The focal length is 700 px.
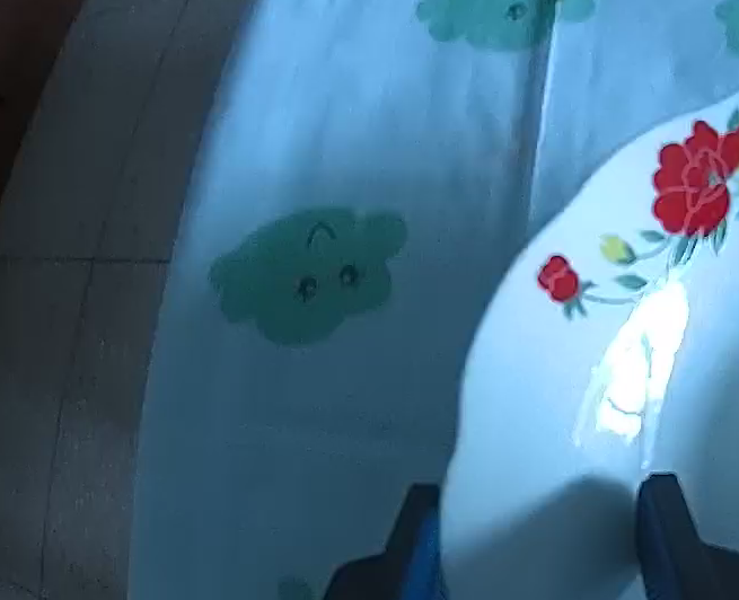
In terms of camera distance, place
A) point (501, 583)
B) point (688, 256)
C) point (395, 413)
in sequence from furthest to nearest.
1. point (395, 413)
2. point (688, 256)
3. point (501, 583)

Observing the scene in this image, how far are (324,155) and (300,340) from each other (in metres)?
0.064

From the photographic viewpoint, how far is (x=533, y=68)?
211 millimetres

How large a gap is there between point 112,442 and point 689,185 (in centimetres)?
134.6

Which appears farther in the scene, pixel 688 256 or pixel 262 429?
pixel 262 429

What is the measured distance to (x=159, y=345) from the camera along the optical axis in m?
0.235

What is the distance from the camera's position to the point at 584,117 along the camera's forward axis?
0.198 m

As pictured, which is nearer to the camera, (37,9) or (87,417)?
(87,417)

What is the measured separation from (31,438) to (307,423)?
1.433 metres

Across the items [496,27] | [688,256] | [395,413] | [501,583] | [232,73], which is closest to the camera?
[501,583]

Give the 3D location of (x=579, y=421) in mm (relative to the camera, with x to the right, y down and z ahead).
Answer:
(39, 23, 123)

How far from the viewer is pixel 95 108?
1.610 meters

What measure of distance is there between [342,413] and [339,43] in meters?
0.135

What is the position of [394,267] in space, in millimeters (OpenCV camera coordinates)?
(7, -10, 207)

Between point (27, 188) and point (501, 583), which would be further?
point (27, 188)

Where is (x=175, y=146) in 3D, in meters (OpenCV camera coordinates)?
(-0.434, -0.329, 1.446)

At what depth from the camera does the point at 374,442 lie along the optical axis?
0.634ft

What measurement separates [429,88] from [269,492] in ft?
0.454

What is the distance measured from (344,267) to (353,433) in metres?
0.051

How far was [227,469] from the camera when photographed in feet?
0.689

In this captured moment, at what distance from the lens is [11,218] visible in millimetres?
1627

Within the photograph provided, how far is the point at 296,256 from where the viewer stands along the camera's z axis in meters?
0.222

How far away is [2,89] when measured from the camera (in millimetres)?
1610
